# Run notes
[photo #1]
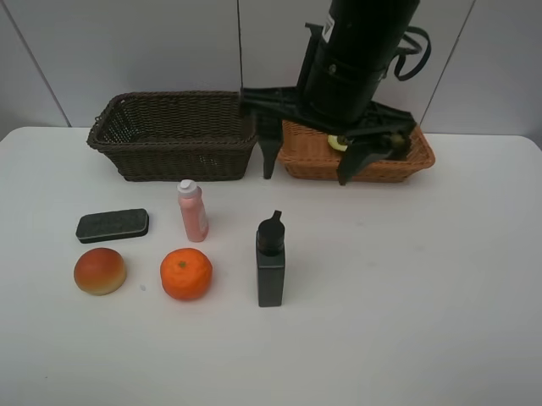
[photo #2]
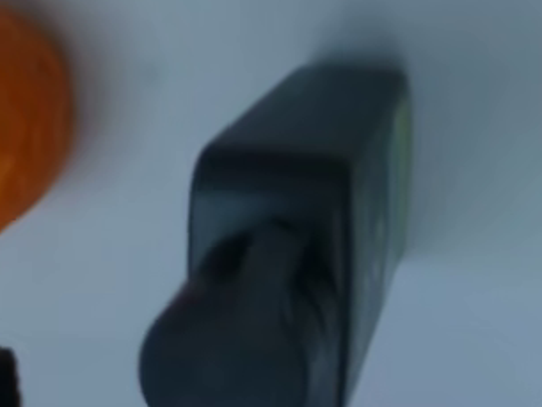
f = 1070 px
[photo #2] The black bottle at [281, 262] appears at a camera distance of 0.198m.
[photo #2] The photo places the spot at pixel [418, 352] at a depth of 0.336m.
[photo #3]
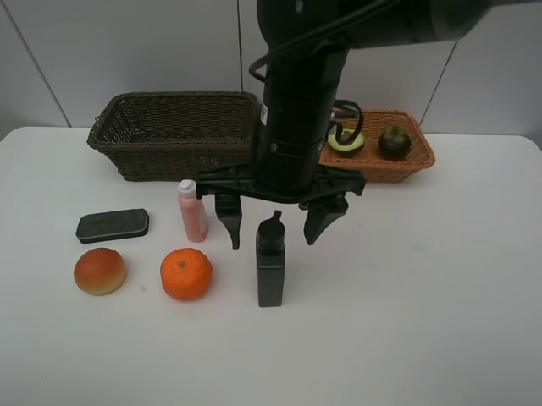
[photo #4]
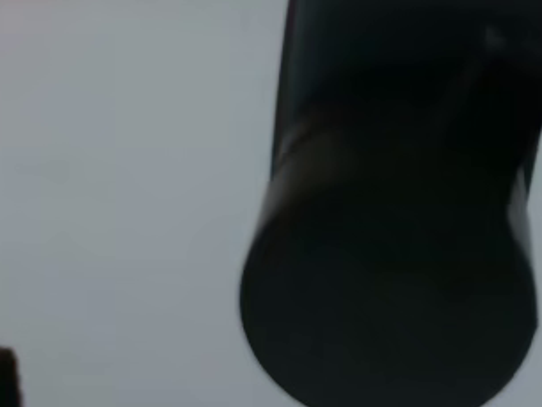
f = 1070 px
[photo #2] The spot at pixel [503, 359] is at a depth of 0.330m.
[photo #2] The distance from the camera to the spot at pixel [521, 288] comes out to 0.320m.
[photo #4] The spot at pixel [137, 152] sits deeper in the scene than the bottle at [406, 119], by 0.151m.
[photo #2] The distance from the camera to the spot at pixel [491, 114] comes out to 0.305m.
